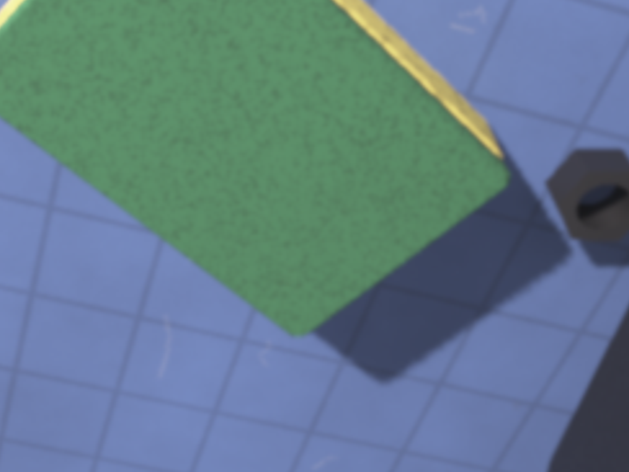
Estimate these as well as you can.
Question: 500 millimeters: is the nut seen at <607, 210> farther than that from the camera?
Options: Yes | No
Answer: No

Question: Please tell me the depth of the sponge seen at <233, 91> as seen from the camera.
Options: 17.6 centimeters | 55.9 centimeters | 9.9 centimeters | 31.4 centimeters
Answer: 17.6 centimeters

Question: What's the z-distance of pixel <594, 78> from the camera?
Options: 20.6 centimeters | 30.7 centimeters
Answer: 20.6 centimeters

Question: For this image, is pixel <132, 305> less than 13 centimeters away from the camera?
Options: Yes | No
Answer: No

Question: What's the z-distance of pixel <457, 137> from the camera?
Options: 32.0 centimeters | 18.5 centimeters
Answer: 18.5 centimeters

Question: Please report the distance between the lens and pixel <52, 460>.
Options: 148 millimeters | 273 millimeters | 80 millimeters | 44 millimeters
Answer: 273 millimeters

